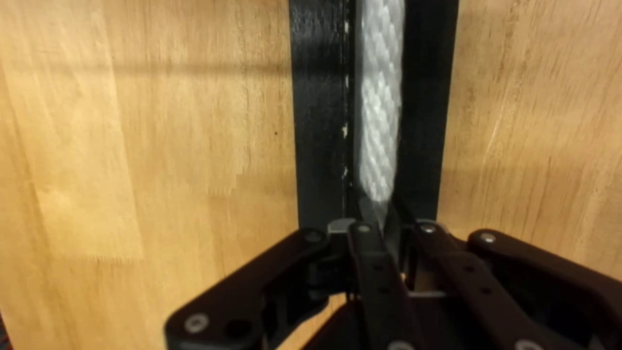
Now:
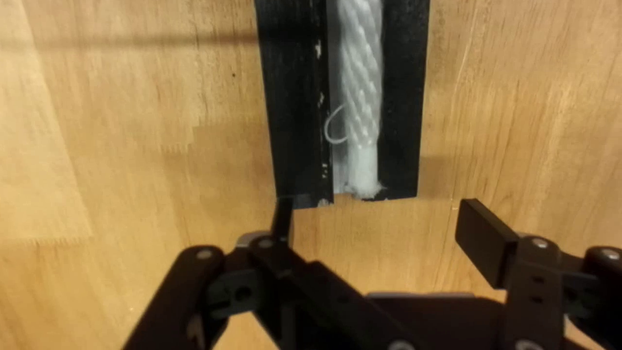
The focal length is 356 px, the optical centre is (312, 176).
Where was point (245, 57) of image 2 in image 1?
[287, 118]
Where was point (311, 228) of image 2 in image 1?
hidden
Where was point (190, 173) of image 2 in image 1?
[231, 214]
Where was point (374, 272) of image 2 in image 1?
hidden
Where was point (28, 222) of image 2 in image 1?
[93, 241]
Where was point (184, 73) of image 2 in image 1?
[234, 129]
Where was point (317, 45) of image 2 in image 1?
[344, 126]
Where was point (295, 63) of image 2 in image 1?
[324, 140]
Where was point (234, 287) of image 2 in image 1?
on the gripper
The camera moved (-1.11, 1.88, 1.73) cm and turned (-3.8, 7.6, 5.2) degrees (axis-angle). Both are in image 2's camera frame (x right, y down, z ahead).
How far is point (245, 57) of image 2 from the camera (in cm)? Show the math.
In image 1: (287, 118)
Lens distortion: small
Without the rotation = (287, 118) rotated by (3.8, -7.6, -5.2) degrees = (232, 97)
Shift in y = 97 − 57 = 40 px
Pixels from centre = 97 − 176 = -79 px
Depth = (focal length × move down − pixels from centre × move ahead) / shift = (356 × 1.88 − (-79) × 1.73) / 40 = (669.28 − (-136.67)) / 40 = 805.95 / 40 = 20.1 cm
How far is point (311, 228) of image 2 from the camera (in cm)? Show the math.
In image 1: hidden, so can't triangulate
Estimated depth ≈ 24.6 cm
